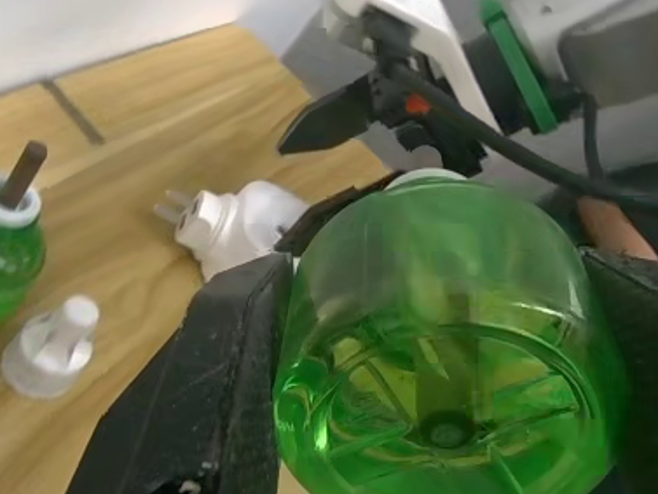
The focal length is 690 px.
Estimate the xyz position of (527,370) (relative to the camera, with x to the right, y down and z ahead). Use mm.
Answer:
(23, 14, 79)

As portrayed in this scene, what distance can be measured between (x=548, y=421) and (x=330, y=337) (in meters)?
0.029

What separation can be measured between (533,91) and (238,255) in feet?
0.509

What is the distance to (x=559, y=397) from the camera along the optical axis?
8.1 cm

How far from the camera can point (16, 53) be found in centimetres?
33.7

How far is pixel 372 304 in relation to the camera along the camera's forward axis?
81 mm

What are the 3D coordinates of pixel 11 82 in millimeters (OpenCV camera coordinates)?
(-157, -82, 353)

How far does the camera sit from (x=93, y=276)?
32.0 cm

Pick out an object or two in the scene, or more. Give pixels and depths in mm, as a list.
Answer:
- green liquid bottle (437, 329): 77 mm

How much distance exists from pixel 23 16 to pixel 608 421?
0.317m

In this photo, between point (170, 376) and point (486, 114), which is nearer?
point (170, 376)

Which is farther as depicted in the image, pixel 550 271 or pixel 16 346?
pixel 16 346

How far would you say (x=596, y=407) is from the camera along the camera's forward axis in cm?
8.0

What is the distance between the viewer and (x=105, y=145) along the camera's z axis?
1.230ft

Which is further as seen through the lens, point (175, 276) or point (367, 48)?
point (175, 276)

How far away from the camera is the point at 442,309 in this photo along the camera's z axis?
0.078 meters

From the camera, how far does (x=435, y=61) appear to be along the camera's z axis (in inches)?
10.42

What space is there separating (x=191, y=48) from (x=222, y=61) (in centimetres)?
2.5
